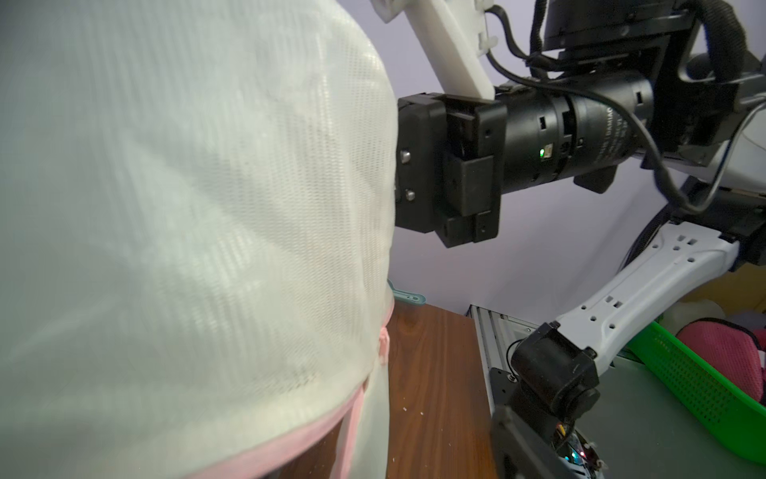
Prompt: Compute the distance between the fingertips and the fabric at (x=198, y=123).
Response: Approx. 95 millimetres.

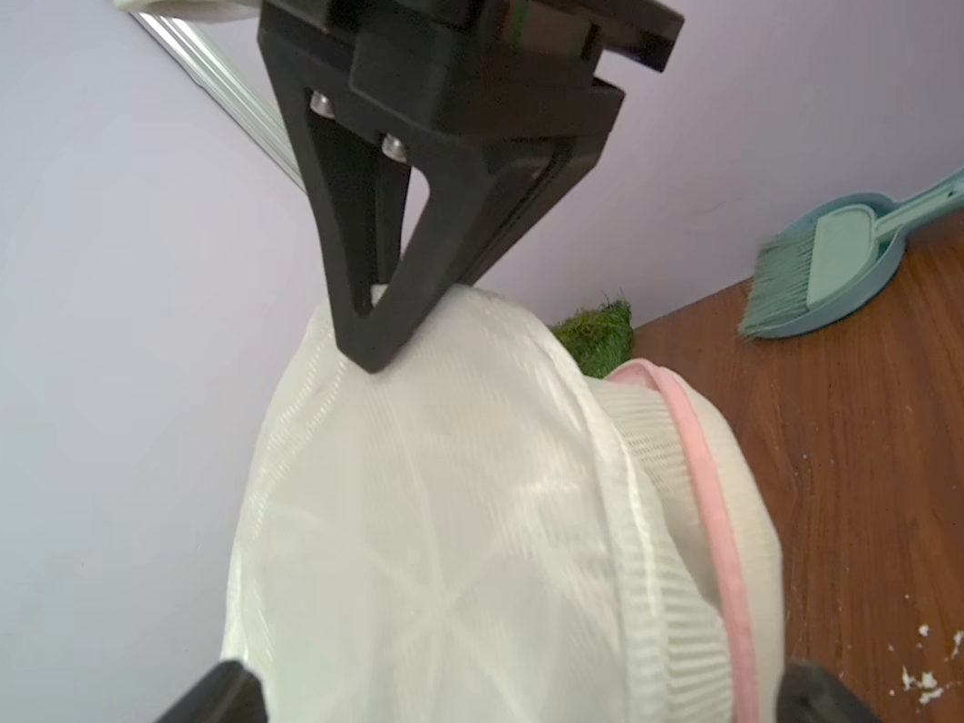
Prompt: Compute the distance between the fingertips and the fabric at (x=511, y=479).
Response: Approx. 39 millimetres.

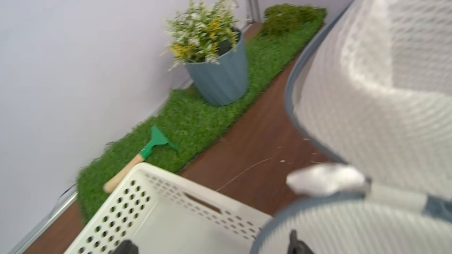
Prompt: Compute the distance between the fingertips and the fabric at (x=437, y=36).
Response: Approx. 113 millimetres.

